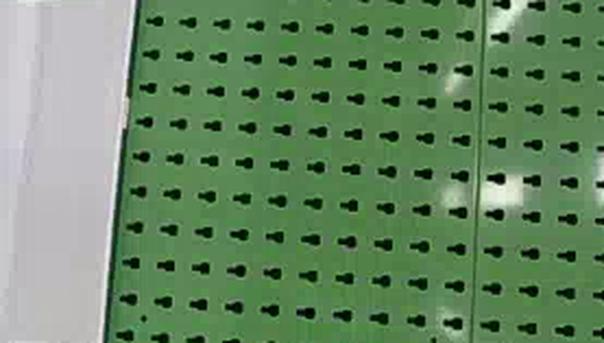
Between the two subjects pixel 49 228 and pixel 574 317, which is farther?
pixel 574 317

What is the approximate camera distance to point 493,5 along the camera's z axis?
0.588 m

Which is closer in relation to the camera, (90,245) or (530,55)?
(90,245)

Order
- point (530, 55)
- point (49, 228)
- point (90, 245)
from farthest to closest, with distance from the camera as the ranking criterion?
point (530, 55)
point (90, 245)
point (49, 228)

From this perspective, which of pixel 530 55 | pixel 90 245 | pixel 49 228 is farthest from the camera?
pixel 530 55

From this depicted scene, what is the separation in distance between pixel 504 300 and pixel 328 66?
0.362 m

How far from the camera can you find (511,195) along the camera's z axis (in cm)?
56.4

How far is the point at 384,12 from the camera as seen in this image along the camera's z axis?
59.5cm

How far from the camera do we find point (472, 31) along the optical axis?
1.931 feet

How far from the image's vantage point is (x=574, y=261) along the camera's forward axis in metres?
0.553

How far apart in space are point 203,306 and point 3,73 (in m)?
0.341

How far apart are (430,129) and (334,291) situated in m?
0.231

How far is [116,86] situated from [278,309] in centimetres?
33.4

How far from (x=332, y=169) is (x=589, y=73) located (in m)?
0.343

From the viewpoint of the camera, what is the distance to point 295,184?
23.05 inches

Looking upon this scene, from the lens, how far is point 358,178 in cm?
57.9

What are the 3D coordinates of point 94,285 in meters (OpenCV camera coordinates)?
(-0.240, 0.132, 0.556)

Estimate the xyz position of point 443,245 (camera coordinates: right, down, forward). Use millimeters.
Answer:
(172, 90, 565)

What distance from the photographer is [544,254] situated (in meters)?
0.554

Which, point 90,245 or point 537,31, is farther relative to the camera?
point 537,31

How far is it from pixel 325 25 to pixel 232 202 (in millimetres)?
254

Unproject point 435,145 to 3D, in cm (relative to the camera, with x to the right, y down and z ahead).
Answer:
(16.5, -3.2, 57.6)

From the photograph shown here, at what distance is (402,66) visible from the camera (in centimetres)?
58.6
